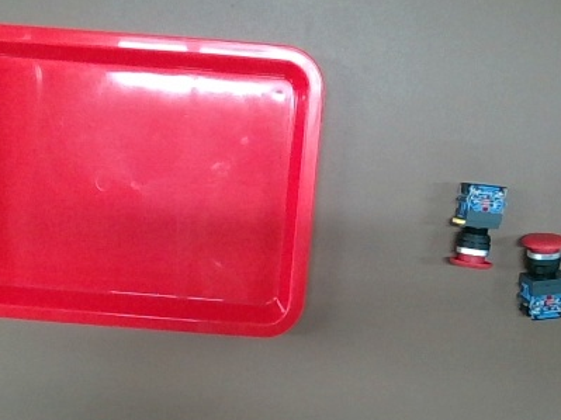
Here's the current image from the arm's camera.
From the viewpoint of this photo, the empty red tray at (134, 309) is 514 millimeters away.
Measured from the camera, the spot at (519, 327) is 559 millimeters away.
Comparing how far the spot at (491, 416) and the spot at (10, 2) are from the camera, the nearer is the spot at (10, 2).
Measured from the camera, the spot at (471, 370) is 564 millimeters away.
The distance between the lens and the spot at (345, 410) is 566 millimeters.
